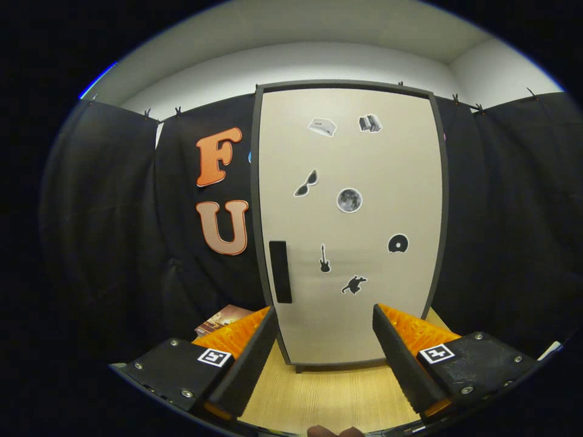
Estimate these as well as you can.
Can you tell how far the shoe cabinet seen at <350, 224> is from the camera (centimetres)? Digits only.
32.7
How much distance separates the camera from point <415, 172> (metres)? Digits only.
0.298
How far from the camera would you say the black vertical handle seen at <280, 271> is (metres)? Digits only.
0.331
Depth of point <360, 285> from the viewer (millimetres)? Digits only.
338
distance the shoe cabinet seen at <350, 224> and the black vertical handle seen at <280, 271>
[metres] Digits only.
0.151
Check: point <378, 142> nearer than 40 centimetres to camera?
Yes
